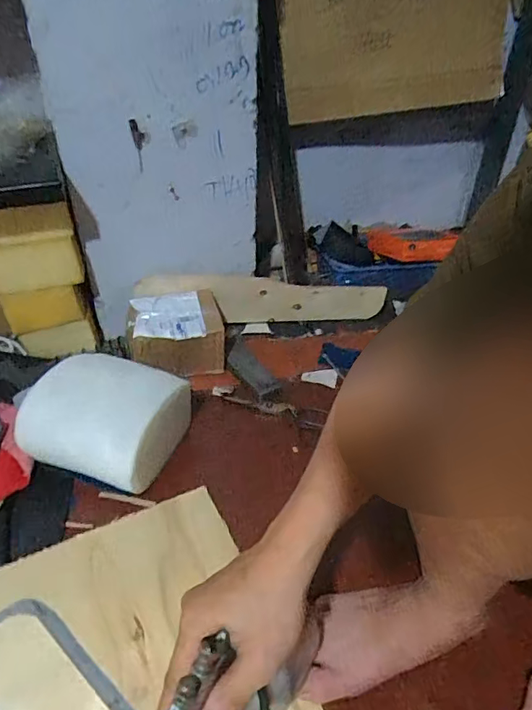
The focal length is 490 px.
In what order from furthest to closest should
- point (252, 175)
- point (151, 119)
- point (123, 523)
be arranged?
point (252, 175)
point (151, 119)
point (123, 523)

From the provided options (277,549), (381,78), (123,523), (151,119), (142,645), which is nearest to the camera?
(277,549)

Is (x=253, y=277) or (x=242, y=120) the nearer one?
(x=242, y=120)

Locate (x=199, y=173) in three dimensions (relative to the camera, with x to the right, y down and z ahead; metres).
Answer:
(-0.118, -0.320, 0.862)

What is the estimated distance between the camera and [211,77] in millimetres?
777

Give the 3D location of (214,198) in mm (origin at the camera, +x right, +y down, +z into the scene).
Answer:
(-96, -289, 906)

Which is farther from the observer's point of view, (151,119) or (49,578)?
(151,119)

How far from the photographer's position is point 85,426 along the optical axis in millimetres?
723

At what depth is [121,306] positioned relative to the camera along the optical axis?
38.99 inches

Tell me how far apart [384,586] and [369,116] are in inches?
38.10

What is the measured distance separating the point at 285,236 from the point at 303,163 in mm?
168

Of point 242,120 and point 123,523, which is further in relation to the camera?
point 242,120

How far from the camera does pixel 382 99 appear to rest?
1122 millimetres

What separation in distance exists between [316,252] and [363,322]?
0.848 feet

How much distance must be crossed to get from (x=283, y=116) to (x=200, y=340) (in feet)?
1.62

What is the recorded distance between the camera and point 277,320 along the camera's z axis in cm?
104.1

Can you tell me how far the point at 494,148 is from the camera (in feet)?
4.11

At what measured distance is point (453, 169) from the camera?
4.163 ft

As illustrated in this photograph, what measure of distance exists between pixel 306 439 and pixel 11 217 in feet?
1.95

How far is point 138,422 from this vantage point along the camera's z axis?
28.82 inches

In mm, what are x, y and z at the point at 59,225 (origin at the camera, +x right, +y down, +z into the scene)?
(-342, -214, 812)

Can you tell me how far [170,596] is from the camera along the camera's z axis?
1.928ft

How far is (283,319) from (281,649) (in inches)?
29.75
